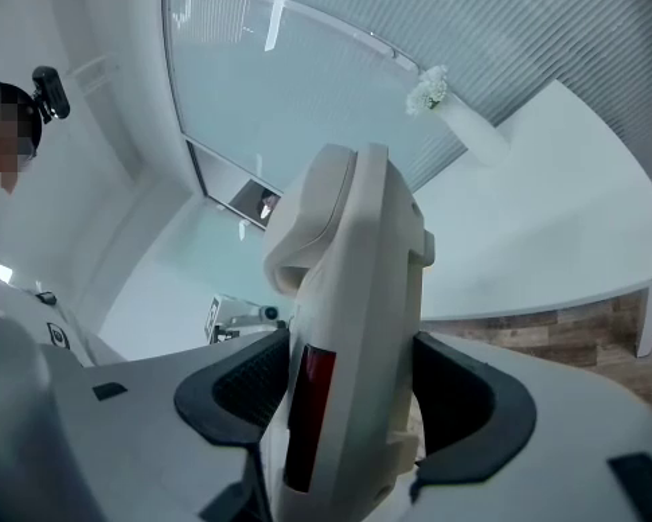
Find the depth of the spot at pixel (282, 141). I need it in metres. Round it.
0.95 metres
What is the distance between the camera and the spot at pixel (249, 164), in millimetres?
1222 millimetres
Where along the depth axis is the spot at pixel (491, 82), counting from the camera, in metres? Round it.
0.35 metres
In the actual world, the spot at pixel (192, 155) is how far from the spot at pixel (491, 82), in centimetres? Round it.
204 centimetres
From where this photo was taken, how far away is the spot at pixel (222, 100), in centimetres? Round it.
84 centimetres
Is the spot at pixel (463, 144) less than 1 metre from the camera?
yes
